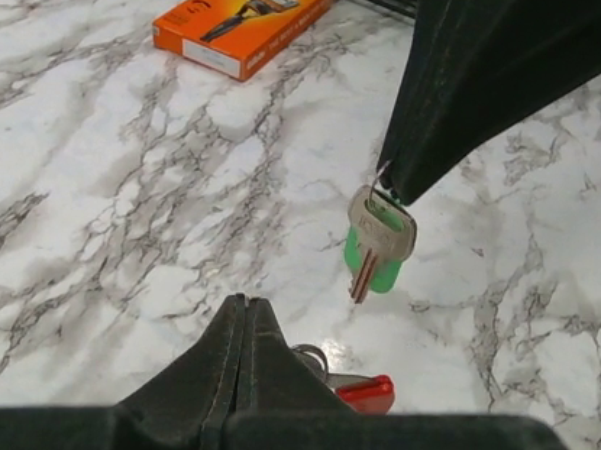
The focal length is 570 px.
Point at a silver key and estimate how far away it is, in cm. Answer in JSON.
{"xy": [387, 229], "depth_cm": 18.0}
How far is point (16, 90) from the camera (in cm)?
46.7
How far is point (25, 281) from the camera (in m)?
0.345
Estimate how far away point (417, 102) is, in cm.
15.8
